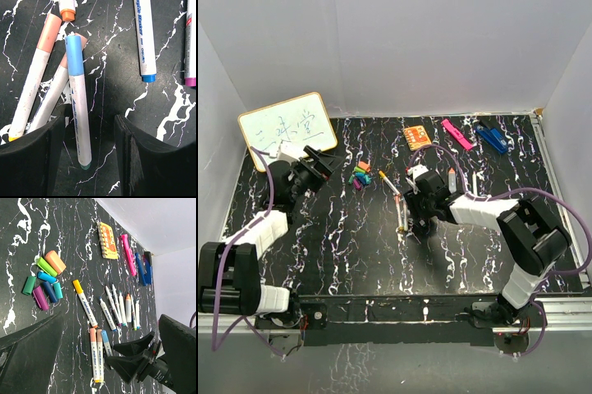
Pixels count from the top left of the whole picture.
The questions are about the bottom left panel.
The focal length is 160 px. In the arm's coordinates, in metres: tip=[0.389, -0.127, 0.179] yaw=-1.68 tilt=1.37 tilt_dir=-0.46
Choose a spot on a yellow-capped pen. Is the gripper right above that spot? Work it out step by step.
Yellow-capped pen: pixel (84, 306)
Going straight down, the gripper lands at: (13, 326)
Gap right in the picture ≈ 0.142 m
Gap up in the picture ≈ 0.060 m
Picture right, in the arm's axes = (cos(yaw), sin(yaw)) = (cos(-1.68), sin(-1.68)) = (-0.109, -0.994)
Picture up, in the arm's axes = (-sin(yaw), cos(yaw)) = (0.994, -0.109)
Move = gap right · picture right + gap up · picture up = 0.142 · (-0.109, -0.994) + 0.060 · (0.994, -0.109) = (0.044, -0.148) m
Target = tip + move = (0.389, -0.127) + (0.044, -0.148) = (0.433, -0.275) m
Length of the move = √(0.044² + (-0.148)²) = 0.154 m
Lined up (within 0.02 m)? 0.154 ≥ 0.02, so no
